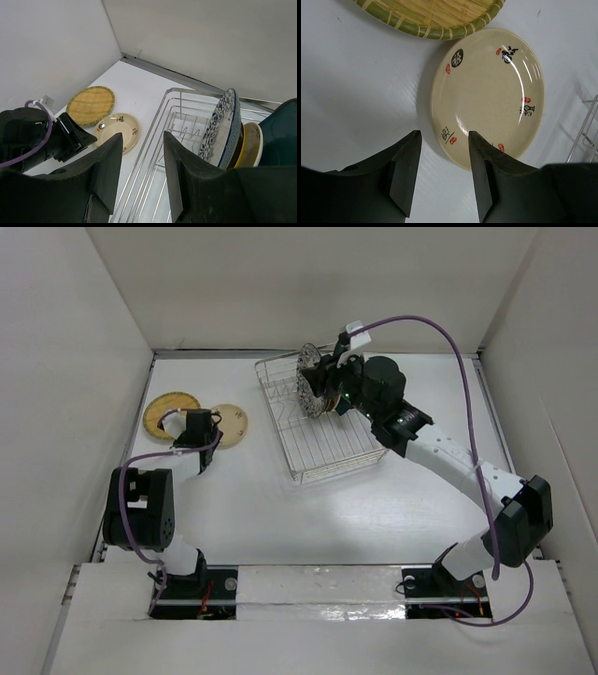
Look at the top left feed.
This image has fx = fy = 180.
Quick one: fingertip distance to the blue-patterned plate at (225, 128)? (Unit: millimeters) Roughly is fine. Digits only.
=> 257
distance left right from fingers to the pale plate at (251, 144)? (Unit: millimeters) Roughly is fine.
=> 191 to the right
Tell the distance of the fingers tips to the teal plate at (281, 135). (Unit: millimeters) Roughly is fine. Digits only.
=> 293
